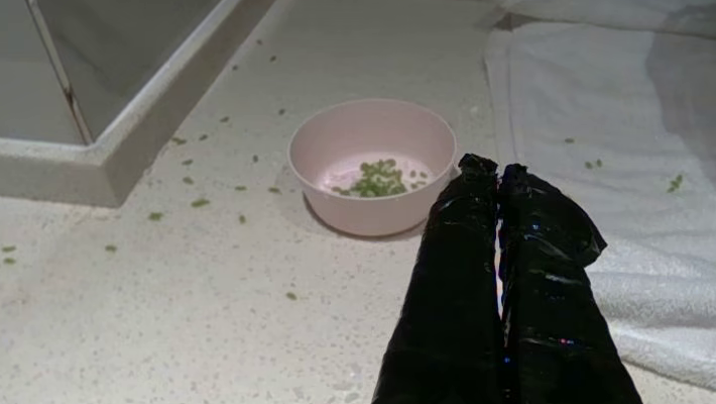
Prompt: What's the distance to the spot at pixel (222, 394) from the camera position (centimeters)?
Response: 37.3 cm

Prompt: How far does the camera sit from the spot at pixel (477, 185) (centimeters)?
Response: 12.9 cm

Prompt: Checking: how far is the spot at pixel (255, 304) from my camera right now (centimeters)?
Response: 42.4 cm

